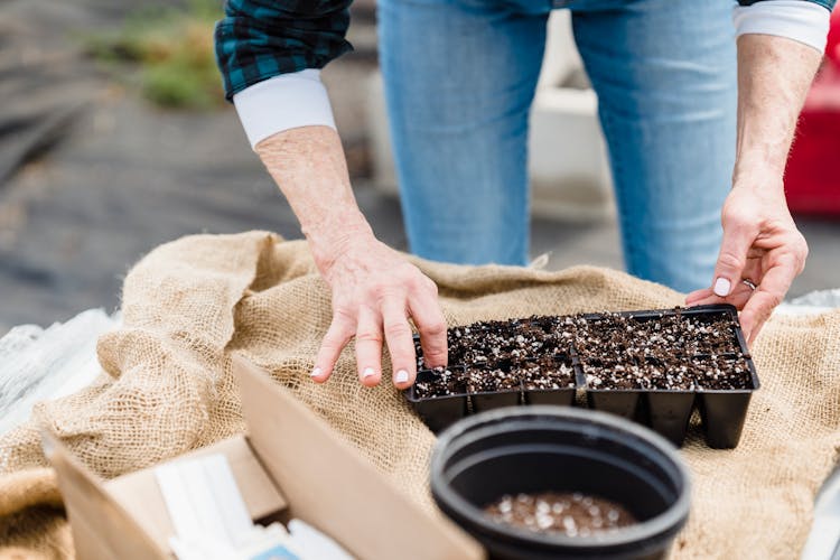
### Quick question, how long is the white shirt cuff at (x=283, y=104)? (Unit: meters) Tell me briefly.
From one end to the other, the white shirt cuff at (x=283, y=104) is roughly 0.09 meters.

